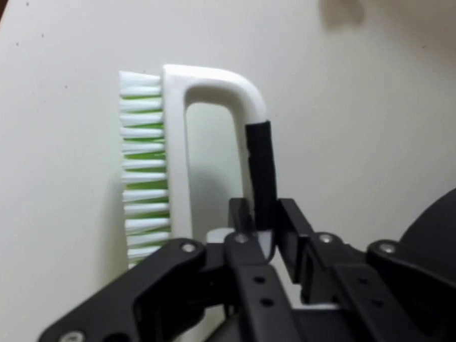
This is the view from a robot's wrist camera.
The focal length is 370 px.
For my lab report, what is the width of the black grip?
Answer:
0.4 inches, roughly.
camera to the black grip distance pls
Answer:
Somewhere near 6.1 inches.
How long does the black grip measure from end to end?
Answer:
close to 1.8 inches
